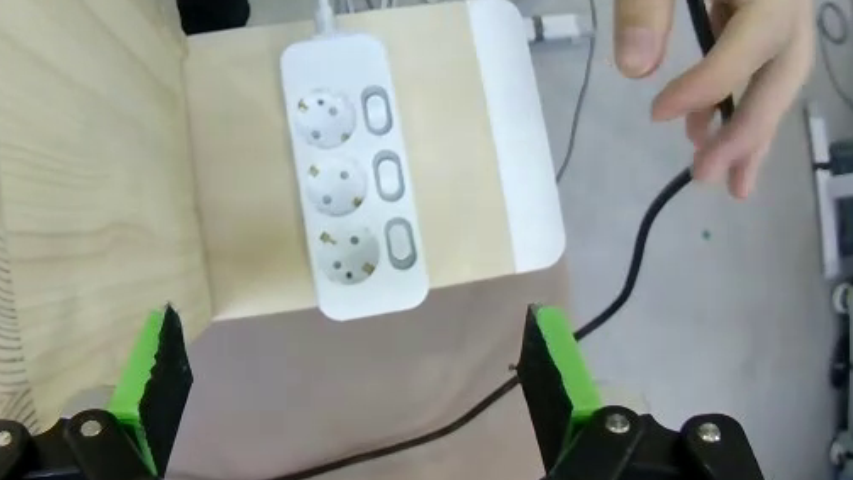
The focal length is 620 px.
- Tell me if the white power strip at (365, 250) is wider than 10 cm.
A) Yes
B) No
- B)
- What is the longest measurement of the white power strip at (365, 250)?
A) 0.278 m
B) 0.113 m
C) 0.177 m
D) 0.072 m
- C)
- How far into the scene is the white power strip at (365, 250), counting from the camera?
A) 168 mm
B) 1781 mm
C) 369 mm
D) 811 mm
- C)
